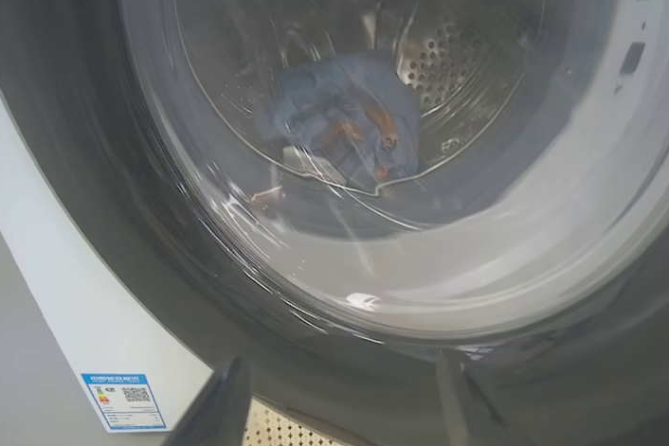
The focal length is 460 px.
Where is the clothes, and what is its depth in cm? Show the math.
Position in the image: (346, 126)
Edges: (270, 93), (419, 134)
Size in pixels = √((419 − 270)² + (134 − 93)²) = 155 px
Actual size ≈ 14.0 cm
Depth = focal length × actual size / size in pixels = 460 × 14.0 / 155 = 41.5 cm
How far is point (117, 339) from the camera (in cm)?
41.7
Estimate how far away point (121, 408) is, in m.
0.485
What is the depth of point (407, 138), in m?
0.436
